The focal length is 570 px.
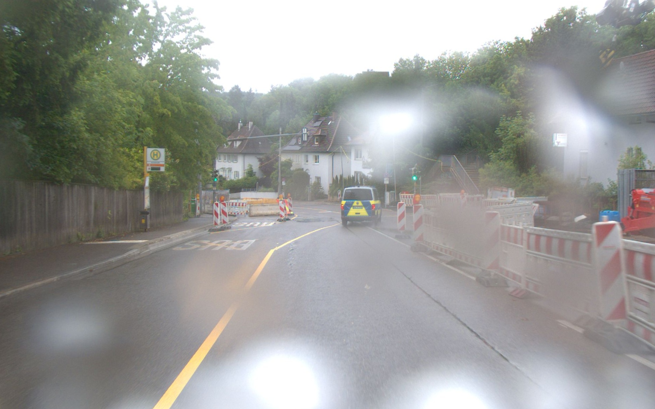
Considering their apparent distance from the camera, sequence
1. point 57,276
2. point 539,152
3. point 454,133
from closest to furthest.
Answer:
point 57,276, point 539,152, point 454,133

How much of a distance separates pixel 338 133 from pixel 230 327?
72.4m

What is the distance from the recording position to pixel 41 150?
1384 cm

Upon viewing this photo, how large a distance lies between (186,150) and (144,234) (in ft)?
30.1

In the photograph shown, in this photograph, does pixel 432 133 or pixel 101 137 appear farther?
pixel 432 133

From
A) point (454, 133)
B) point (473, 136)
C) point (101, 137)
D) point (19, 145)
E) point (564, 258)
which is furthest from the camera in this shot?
point (454, 133)

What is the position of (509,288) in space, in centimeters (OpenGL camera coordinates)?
(321, -141, -1004)

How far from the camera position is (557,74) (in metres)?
46.4

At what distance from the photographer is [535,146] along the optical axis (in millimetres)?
31564

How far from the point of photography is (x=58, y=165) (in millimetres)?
14997

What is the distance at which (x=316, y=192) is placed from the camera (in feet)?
246

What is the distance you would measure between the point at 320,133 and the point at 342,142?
3.88 metres

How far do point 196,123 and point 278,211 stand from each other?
12937 millimetres

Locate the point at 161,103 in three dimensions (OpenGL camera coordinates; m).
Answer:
(-8.05, 4.71, -27.78)

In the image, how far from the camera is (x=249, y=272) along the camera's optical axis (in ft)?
39.4

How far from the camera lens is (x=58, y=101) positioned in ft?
41.6

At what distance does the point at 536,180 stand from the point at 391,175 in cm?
2003

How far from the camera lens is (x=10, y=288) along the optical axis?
9.37 m

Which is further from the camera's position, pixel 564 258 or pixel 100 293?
pixel 100 293

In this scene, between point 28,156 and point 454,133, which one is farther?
point 454,133

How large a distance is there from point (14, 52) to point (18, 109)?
2.16 meters

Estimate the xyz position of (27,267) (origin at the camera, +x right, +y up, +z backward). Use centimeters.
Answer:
(-612, -122, -1173)

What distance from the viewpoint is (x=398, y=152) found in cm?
5385
